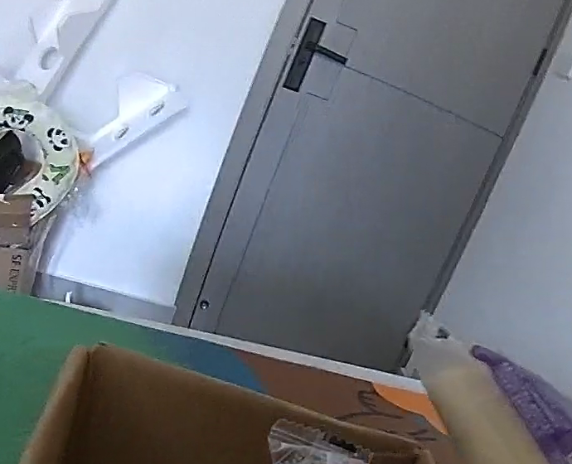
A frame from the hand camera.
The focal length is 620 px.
Give me the range from the camera to pixel (168, 192).
about 187 cm
At which pixel can you see the grey door, and how far away, in centimetres?
(395, 137), 194 cm
